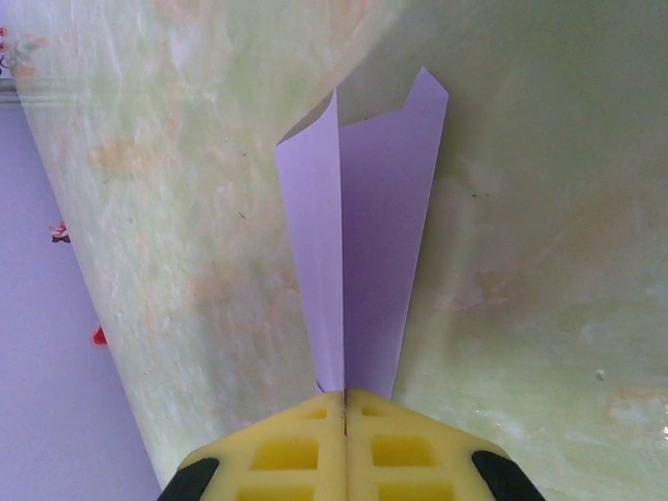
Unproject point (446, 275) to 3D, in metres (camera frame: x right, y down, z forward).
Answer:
(0.032, 0.007, 0.119)

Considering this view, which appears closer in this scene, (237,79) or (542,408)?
(542,408)

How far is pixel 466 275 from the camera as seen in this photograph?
4.48 inches

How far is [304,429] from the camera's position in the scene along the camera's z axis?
0.237 feet

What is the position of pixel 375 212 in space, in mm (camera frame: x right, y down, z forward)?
(12, -12, 128)

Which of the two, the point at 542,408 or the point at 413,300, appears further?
the point at 413,300

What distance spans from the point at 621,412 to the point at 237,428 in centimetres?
24.3

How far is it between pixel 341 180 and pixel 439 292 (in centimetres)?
4.8

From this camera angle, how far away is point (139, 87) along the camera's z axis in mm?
249

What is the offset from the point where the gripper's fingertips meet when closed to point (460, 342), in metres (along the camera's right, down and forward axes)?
(0.035, -0.009, 0.028)

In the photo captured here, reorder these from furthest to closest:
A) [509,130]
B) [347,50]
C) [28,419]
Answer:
[28,419]
[347,50]
[509,130]

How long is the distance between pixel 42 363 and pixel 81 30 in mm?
484

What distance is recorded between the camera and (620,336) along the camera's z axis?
0.292 feet

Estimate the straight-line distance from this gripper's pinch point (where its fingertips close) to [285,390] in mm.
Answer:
127

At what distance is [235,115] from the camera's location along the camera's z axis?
17.8cm

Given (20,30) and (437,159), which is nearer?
(437,159)

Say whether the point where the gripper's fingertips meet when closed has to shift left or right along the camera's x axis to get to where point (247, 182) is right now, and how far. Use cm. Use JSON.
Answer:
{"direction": "left", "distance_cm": 4.2}

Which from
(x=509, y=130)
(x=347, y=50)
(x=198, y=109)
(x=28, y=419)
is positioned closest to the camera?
(x=509, y=130)

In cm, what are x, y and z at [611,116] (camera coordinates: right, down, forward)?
(5.4, -2.7, 8.0)

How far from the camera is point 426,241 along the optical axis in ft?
0.397

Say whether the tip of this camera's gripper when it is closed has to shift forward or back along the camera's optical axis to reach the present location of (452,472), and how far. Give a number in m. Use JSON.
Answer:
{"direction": "back", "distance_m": 0.034}

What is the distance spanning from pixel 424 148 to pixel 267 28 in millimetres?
81

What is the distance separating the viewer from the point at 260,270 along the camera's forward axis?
0.647 feet

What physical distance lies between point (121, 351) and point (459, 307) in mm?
503

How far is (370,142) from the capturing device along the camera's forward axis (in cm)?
12.3

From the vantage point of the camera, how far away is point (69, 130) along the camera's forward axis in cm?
40.9
